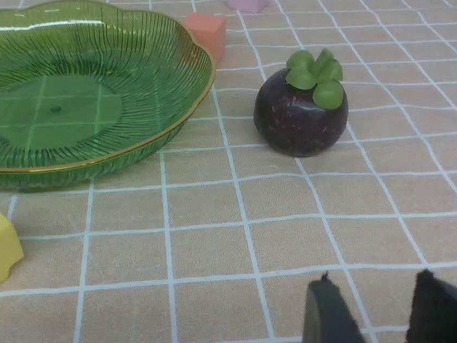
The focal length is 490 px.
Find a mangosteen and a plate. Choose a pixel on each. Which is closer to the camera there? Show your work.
Mangosteen: pixel (300, 110), depth ≈ 31.6 cm
Plate: pixel (43, 93), depth ≈ 40.8 cm
Compare the depths: 31.6 < 40.8
Closer: mangosteen
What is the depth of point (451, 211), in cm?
30.6
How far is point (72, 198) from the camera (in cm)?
31.6
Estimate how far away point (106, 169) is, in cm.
30.8
